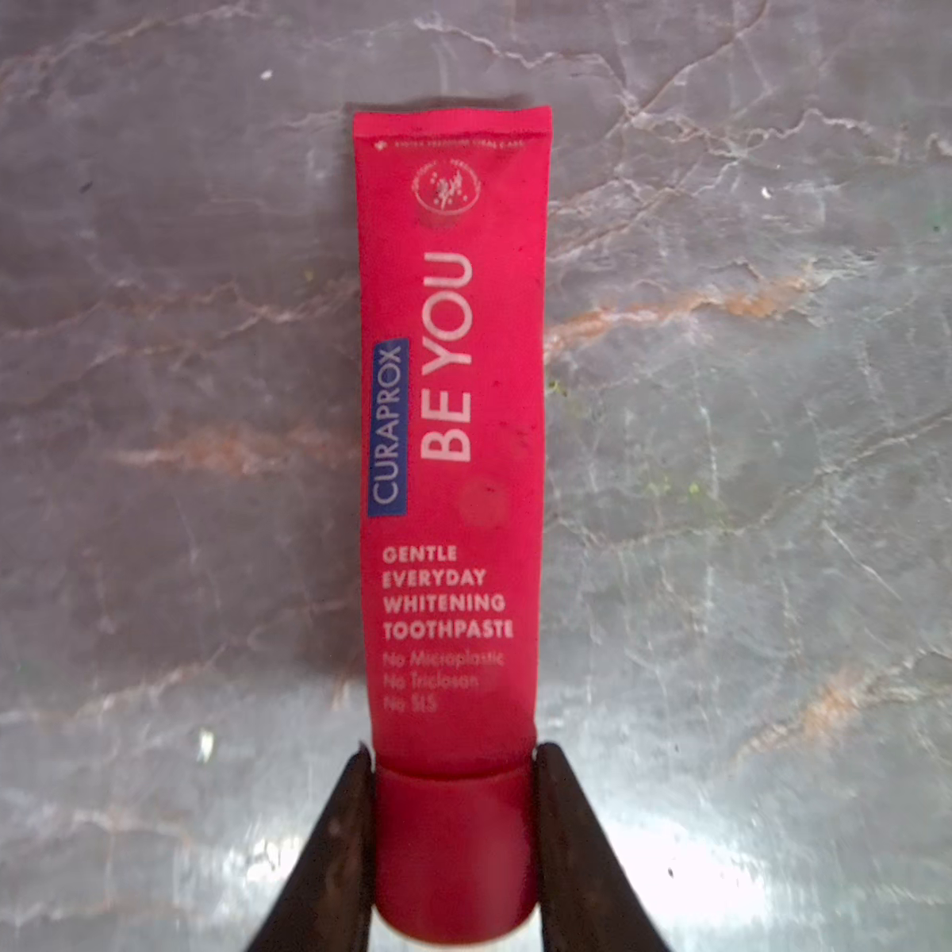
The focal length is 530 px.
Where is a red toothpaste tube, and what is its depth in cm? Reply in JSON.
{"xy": [455, 166], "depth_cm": 11.0}
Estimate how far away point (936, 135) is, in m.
0.141
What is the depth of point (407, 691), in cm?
8.6
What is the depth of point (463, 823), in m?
0.080
